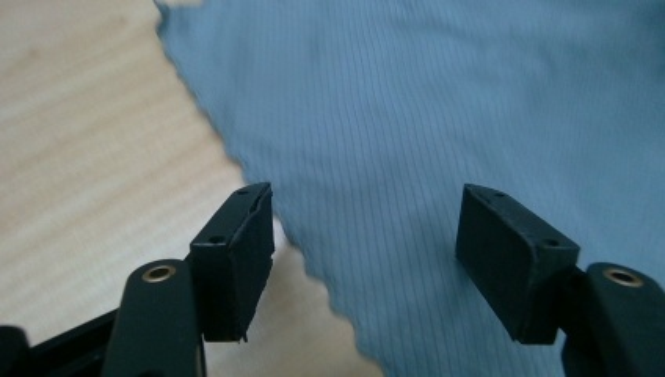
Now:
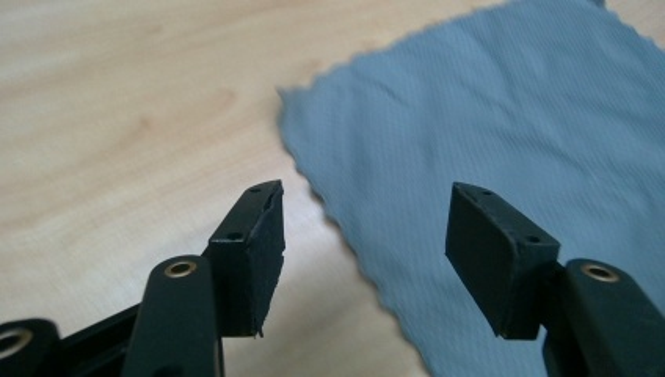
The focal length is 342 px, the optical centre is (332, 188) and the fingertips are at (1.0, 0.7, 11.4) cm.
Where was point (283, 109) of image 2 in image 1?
[160, 19]
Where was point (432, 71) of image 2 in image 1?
out of view
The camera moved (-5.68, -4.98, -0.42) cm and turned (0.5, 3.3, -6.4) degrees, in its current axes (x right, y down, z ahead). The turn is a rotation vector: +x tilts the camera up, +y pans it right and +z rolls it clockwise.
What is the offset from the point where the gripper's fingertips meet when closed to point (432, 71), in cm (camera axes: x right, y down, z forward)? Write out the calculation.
In image 1: out of view, so can't triangulate
Estimated depth ≈ 19.1 cm
Right of the camera = (x - centre x) · depth / focal length = (432 - 332) · 19.1 / 342 = 5.6 cm
Down from the camera = (y - centre y) · depth / focal length = (71 - 188) · 19.1 / 342 = -6.5 cm
From the fingertips = (right, down, depth) - fingertips = (5.6, -6.5, 19.1) - (1.0, 0.7, 11.4) = (4.6, -7.2, 7.7) cm
Is that point where the fingertips would close? no
